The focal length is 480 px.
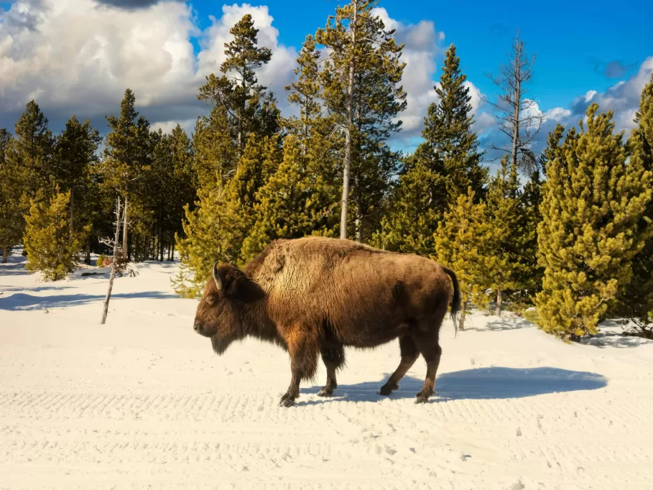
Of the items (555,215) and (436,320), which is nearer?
(436,320)

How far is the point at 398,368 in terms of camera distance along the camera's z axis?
7.55 metres

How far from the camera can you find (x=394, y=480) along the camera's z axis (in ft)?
14.3

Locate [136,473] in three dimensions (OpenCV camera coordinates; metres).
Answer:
(-1.74, 2.08, 4.40)

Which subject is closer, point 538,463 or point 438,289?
point 538,463

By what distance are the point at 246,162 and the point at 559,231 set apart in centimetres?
1737

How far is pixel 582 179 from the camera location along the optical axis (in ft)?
53.8

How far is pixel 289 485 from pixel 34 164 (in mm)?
44643

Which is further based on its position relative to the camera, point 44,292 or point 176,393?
point 44,292

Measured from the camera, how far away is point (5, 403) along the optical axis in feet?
21.2

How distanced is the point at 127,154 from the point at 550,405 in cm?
3850

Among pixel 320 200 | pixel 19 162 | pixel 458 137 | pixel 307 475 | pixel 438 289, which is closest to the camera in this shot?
pixel 307 475

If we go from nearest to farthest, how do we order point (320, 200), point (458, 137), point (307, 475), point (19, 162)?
point (307, 475) < point (320, 200) < point (458, 137) < point (19, 162)

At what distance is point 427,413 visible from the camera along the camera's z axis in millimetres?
6452

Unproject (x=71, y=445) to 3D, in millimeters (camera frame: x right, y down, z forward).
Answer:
(-2663, 2096, 5030)

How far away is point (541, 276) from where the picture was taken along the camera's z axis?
22.4 m

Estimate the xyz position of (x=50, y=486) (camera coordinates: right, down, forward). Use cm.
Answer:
(-235, 205, 410)

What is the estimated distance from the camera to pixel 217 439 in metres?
5.33

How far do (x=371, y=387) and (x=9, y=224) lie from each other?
4834 cm

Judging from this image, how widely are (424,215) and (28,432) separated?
2248 centimetres

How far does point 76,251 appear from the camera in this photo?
35.3 m

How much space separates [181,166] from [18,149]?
14.5m

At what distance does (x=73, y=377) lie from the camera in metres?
8.02
